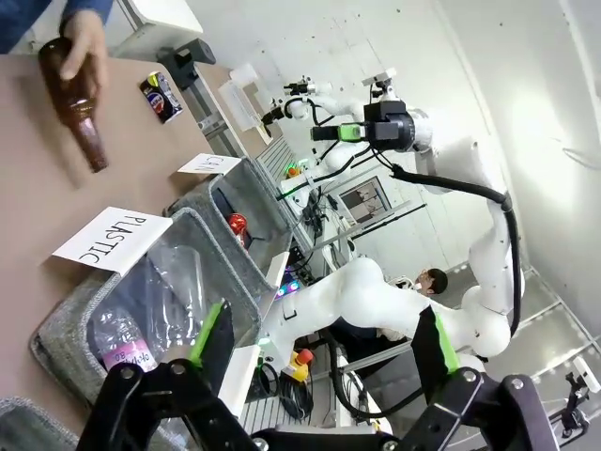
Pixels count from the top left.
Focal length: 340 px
Is the point at (424, 261) or the point at (328, 257) the nearer one?
A. the point at (424, 261)
B. the point at (328, 257)
B.
How far away from the viewer does the point at (216, 159) sit?
A. 0.7 metres
B. 1.4 metres
C. 0.1 metres
D. 0.3 metres
A.
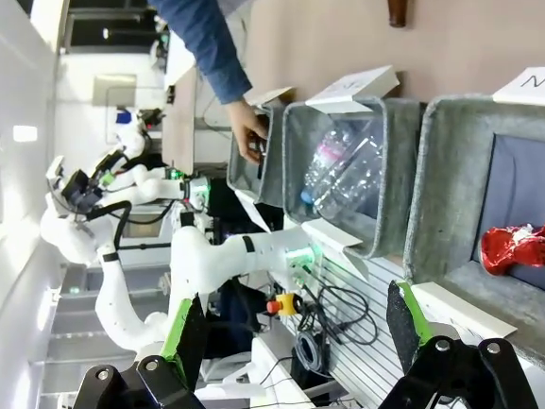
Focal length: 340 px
Is the point at (329, 214) or the point at (385, 21) the nearer one?
A. the point at (329, 214)
B. the point at (385, 21)
B.
How far away from the viewer does the point at (485, 298) sit?
A. 0.1 metres
B. 0.3 metres
B.
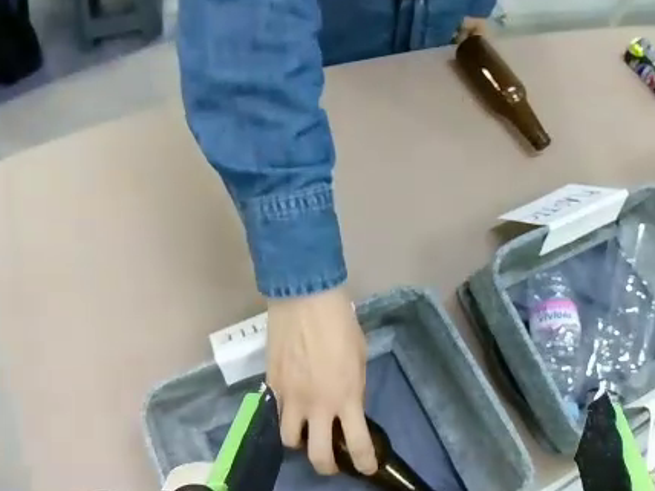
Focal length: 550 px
Is the point at (158, 375) or the point at (511, 153) the nearer one?
A. the point at (158, 375)
B. the point at (511, 153)
A.
How far away from the viewer does the point at (527, 299) sit?
A. 0.6 metres
B. 0.4 metres
C. 0.9 metres
A.
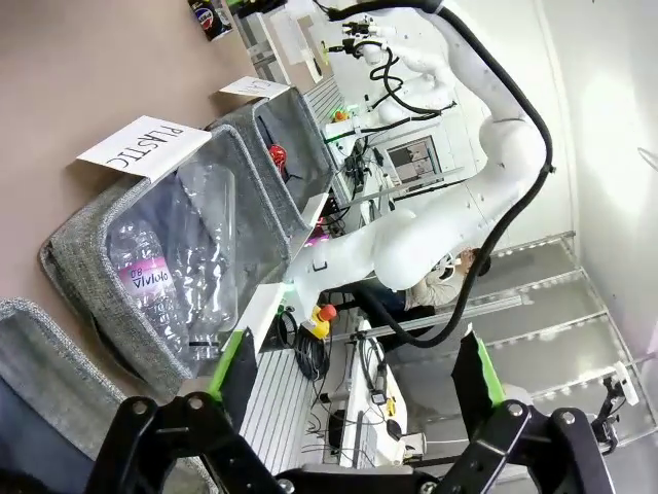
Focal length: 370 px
Is the point at (121, 347) or the point at (591, 461) the nearer one?
A. the point at (591, 461)
B. the point at (121, 347)
A.
How far away from the viewer does the point at (624, 177) sit?
A. 0.5 metres
B. 2.1 metres
C. 1.0 metres
D. 4.2 metres
B.
